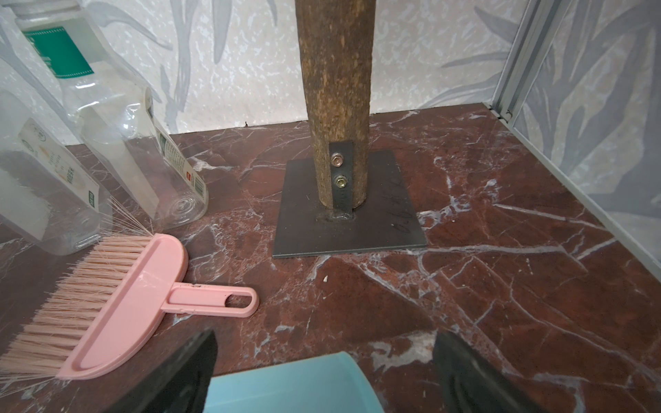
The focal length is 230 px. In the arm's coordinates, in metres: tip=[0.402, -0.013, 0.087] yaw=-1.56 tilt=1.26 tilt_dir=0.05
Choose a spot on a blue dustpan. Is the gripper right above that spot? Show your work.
Blue dustpan: pixel (286, 386)
Going straight down, the gripper lands at: (338, 384)
Offset right in the image ≈ -0.034 m
Offset up in the image ≈ 0.000 m
Image right, in the arm's axes = (cos(yaw), sin(yaw)) = (cos(-1.56), sin(-1.56)) = (0.011, -1.000)
Image up, in the arm's axes = (-sin(yaw), cos(yaw)) = (1.000, 0.011)
Move = offset right × image right + offset up × image up = -0.034 × (0.011, -1.000) + 0.000 × (1.000, 0.011) = (0.000, 0.034) m
Target = tip + move = (0.402, -0.013) + (0.000, 0.034) = (0.402, 0.021) m
Length of the move = √(0.000² + 0.034²) = 0.034 m
Lined up (within 0.02 m)? 0.034 ≥ 0.02, so no
